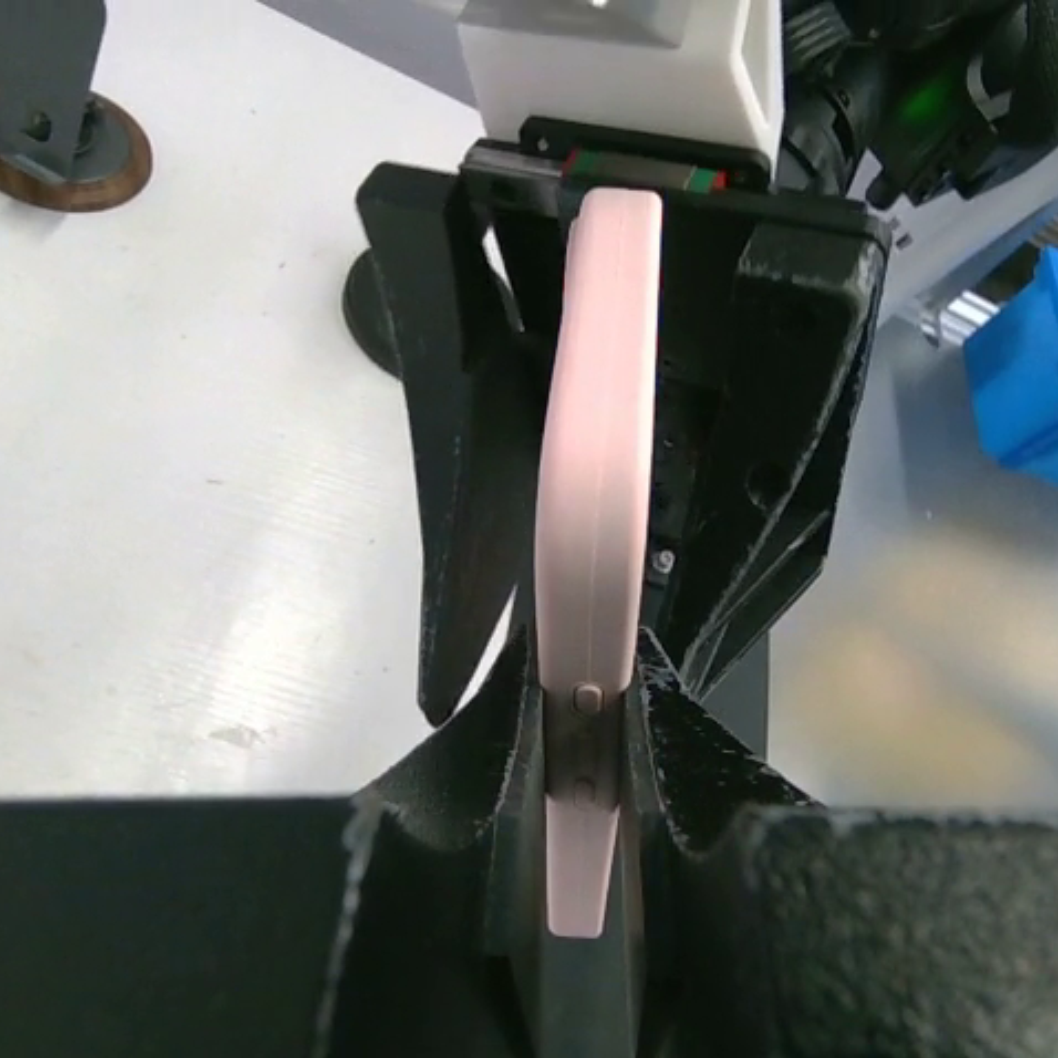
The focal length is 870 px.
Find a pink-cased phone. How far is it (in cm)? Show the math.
Location: (596, 463)
Endpoints: (535, 559), (641, 565)
Apparent size = √((641 − 535)² + (565 − 559)²) = 106 px
Actual size ≈ 1.3 cm
Depth = focal length × actual size / apparent size = 870 × 1.3 / 106 = 10.7 cm
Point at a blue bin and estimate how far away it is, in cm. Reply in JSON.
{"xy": [1052, 421], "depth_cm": 70.6}
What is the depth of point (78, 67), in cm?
42.1
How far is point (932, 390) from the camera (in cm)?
76.3
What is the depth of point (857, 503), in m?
0.654
